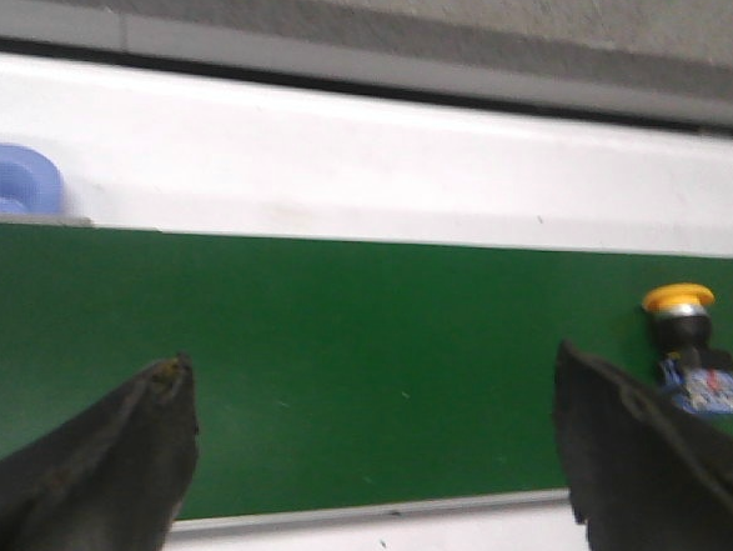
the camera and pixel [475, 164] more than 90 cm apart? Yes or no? no
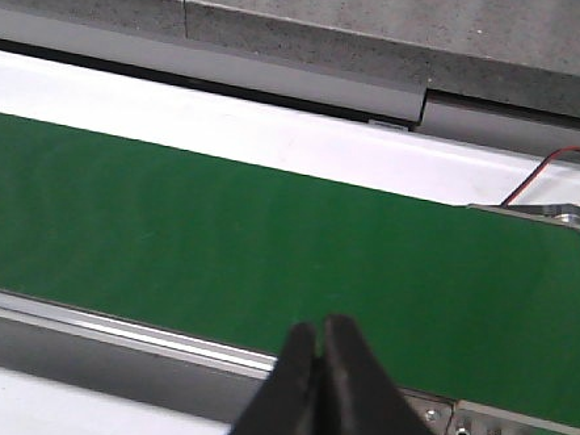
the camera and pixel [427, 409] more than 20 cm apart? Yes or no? yes
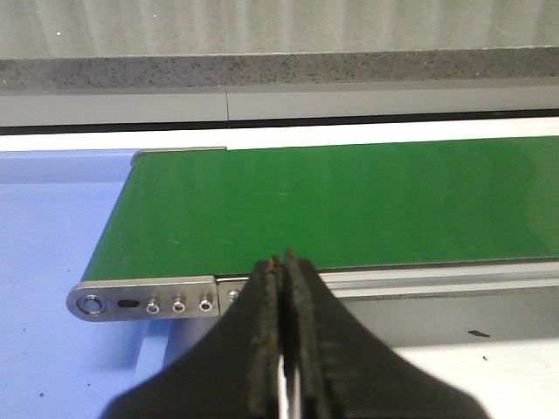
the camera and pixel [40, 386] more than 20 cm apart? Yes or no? yes
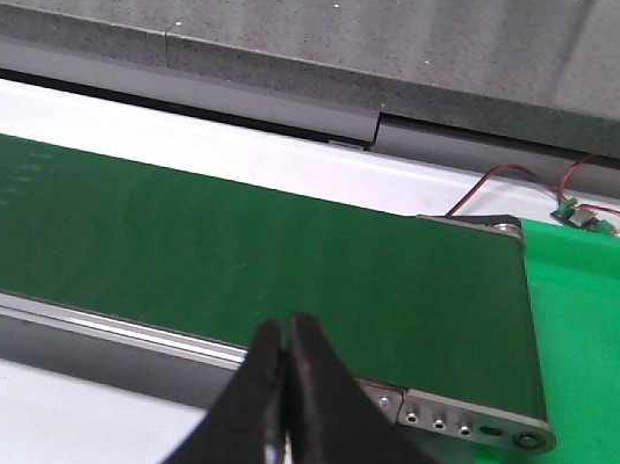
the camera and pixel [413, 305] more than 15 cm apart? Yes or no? yes
